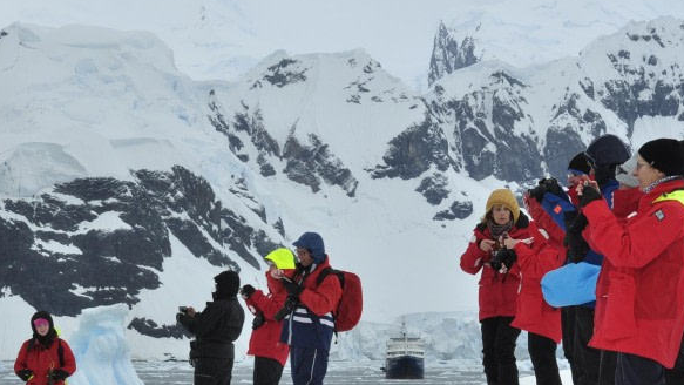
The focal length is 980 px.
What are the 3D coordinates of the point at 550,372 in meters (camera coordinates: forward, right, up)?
(6.89, 1.47, -1.27)

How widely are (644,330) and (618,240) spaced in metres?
0.39

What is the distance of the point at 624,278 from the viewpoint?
403 cm

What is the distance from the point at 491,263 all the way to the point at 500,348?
25.1 inches

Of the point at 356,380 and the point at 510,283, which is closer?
the point at 510,283

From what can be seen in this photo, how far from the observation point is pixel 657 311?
3940mm

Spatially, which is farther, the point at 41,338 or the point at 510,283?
the point at 41,338

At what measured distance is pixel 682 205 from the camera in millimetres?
3795

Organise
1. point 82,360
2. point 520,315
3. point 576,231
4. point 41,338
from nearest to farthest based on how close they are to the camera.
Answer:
point 576,231
point 520,315
point 41,338
point 82,360

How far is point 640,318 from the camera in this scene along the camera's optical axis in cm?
396

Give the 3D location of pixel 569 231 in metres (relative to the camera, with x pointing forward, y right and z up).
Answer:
(4.71, 1.09, -0.19)

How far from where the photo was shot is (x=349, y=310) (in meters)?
8.06

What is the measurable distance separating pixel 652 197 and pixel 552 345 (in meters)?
3.23

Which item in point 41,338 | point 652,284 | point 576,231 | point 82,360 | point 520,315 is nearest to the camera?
point 652,284

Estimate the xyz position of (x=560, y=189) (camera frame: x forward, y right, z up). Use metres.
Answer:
(6.22, 1.37, 0.02)

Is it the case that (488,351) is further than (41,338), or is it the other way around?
(41,338)

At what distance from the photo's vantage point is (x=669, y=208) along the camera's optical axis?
12.4 feet

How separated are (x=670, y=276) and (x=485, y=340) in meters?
3.44

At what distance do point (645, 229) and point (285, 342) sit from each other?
4.52 meters

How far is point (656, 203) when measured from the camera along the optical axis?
3832 mm

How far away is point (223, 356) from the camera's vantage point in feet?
28.0

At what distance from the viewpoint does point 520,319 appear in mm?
6814

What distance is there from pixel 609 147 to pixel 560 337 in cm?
206
